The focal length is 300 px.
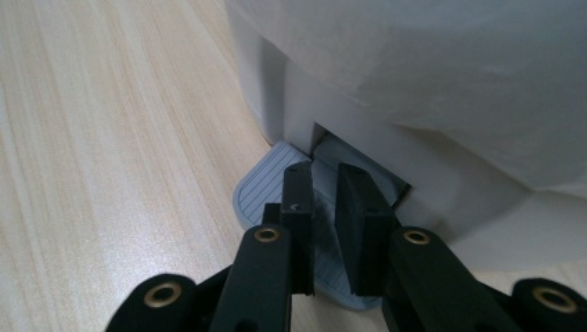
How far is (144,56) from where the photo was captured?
0.16 metres

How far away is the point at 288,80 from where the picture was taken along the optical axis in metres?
0.08

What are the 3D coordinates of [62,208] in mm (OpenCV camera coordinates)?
(-92, 17, 119)

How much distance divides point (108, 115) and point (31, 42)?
0.07m

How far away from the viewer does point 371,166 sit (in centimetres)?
9.5

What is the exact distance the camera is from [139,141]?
5.35 inches

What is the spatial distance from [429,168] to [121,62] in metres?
0.16

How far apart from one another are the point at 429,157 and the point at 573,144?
0.109 feet

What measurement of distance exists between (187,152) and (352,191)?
0.08m

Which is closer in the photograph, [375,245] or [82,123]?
[375,245]

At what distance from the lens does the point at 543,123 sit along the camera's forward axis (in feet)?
0.11

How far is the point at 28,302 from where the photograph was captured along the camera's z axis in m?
0.10

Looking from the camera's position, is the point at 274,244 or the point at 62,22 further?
the point at 62,22

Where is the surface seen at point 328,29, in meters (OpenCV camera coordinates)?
(0.005, -0.018, 0.040)

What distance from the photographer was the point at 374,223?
69 mm

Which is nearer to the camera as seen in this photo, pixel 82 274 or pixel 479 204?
pixel 479 204

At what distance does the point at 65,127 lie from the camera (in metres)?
0.14

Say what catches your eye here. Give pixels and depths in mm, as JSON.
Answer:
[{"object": "grey pedal", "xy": [267, 187], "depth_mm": 97}]
